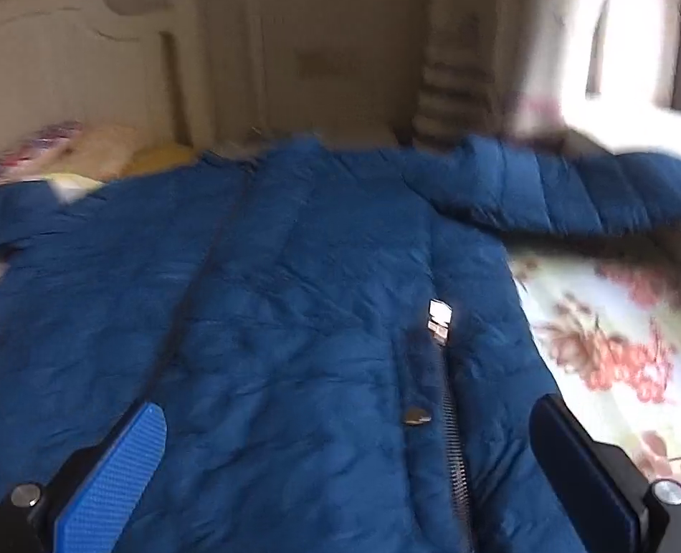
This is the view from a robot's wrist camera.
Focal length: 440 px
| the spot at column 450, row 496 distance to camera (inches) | 7.8 |
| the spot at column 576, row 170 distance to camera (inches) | 19.1 |
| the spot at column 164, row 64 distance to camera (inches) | 45.9 |
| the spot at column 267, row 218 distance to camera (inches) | 18.0 |
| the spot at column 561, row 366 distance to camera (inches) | 11.2 |
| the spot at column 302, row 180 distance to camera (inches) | 20.9 |
